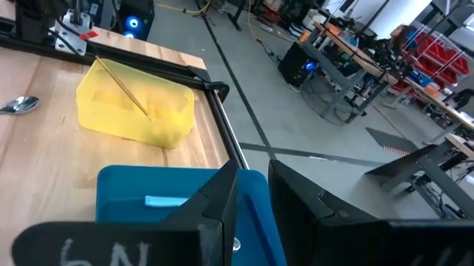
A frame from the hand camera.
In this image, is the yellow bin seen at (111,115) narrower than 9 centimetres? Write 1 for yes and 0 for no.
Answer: 0
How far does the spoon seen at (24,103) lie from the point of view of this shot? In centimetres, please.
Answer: 36.2
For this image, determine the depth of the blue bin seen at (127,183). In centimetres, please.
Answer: 32.1
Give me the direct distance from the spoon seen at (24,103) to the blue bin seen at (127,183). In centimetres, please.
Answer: 21.3
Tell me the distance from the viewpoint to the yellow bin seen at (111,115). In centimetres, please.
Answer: 38.2
